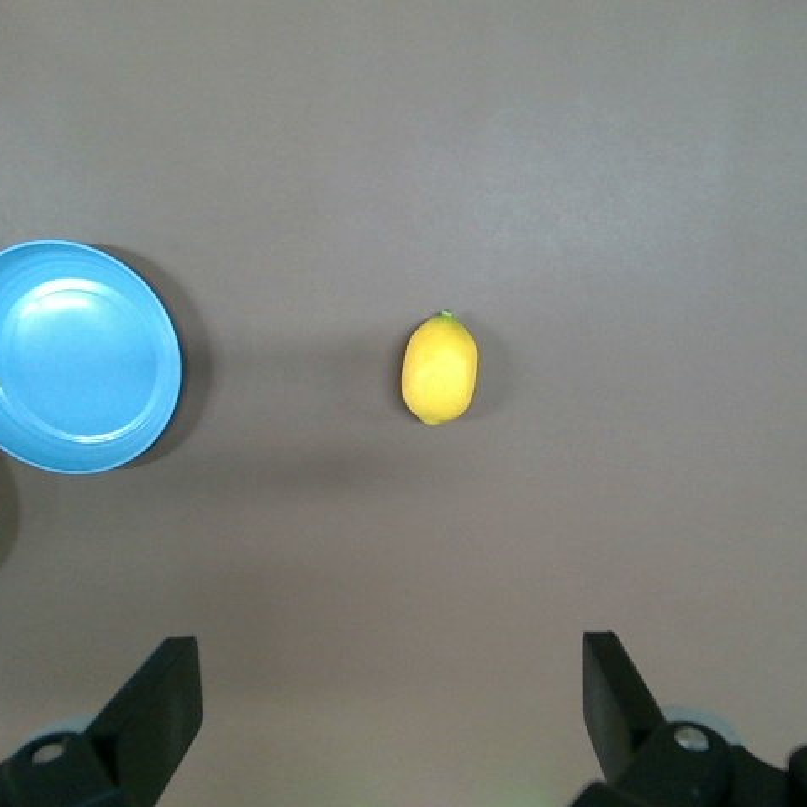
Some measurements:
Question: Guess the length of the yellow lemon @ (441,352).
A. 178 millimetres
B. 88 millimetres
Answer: B

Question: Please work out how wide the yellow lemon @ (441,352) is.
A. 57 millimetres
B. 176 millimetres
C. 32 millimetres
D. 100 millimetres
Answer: A

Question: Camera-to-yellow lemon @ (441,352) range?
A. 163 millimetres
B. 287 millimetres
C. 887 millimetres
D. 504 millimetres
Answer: D

